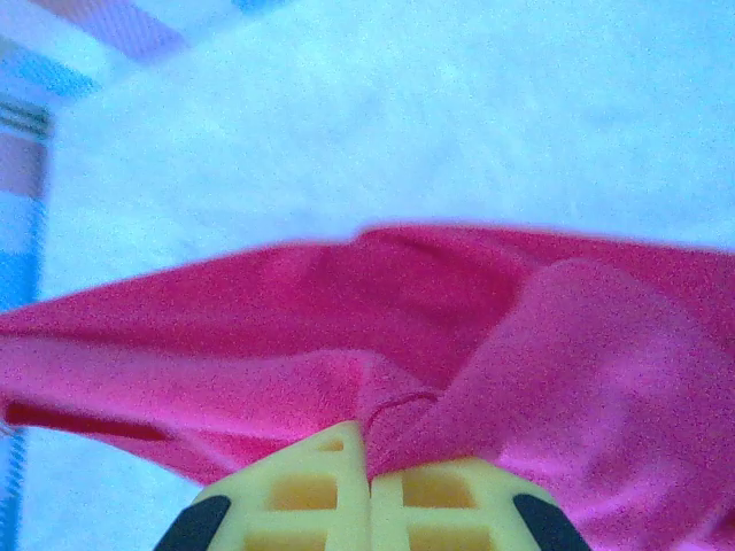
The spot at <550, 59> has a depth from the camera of 29.9 centimetres.
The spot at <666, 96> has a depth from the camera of 26.3 centimetres.
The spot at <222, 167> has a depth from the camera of 44.9 centimetres.
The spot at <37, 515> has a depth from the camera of 55.8 centimetres.
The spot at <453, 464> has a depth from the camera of 7.1 centimetres.
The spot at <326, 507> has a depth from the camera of 7.2 centimetres.
